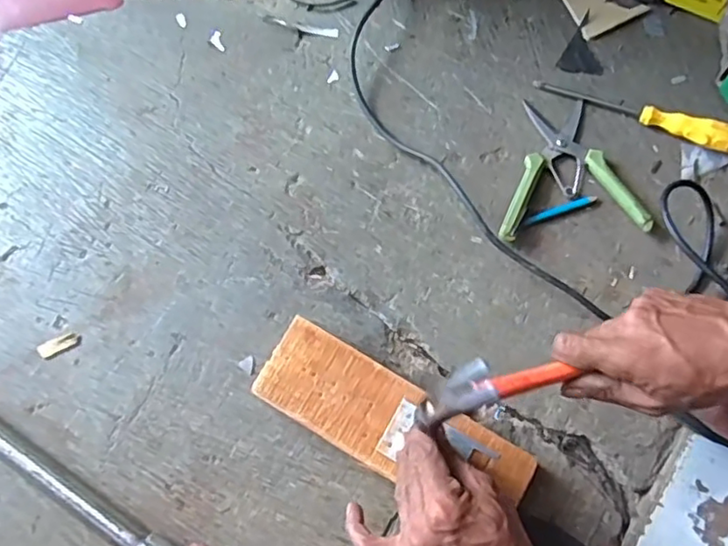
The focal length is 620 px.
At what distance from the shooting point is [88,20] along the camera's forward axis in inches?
27.26

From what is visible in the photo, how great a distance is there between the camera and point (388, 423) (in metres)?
0.535

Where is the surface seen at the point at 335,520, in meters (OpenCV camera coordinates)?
(-0.023, 0.209, 0.548)

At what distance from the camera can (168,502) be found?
56.0cm

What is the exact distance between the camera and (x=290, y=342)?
555mm

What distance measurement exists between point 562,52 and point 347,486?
490 millimetres

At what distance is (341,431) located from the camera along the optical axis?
21.11 inches

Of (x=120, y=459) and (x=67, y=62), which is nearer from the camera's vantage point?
(x=120, y=459)

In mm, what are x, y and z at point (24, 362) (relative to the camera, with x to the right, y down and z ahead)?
(-309, 80, 598)

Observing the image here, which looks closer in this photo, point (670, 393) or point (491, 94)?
point (670, 393)

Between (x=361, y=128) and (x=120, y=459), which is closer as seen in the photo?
(x=120, y=459)

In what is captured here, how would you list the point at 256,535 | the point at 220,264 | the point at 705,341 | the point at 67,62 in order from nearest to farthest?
the point at 705,341, the point at 256,535, the point at 220,264, the point at 67,62

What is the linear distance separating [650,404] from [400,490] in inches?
7.78

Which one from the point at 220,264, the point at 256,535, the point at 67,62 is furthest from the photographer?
the point at 67,62

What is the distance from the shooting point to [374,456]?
0.528 metres

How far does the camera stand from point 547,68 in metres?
0.649

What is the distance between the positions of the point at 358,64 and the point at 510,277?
0.282 m

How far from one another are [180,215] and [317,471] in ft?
0.909

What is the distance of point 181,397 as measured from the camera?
0.582 metres

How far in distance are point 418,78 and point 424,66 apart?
0.017 metres

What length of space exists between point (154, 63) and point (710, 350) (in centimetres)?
60.0

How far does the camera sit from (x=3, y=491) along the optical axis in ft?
1.869

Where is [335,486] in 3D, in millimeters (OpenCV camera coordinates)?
(-23, 183, 554)
